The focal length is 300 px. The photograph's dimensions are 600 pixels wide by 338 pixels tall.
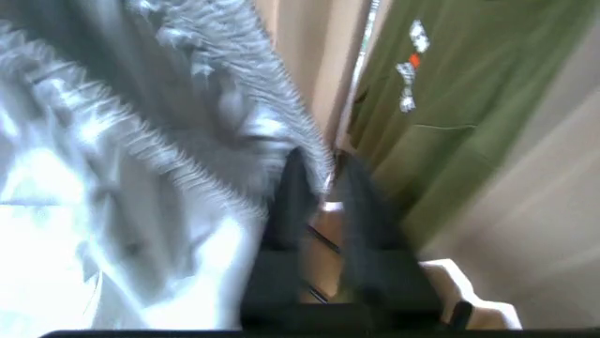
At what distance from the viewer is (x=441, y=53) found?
27.8cm

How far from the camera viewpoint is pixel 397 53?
0.386 meters

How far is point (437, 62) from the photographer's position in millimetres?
282

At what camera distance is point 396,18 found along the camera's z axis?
1.311ft

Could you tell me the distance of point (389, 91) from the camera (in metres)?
0.397
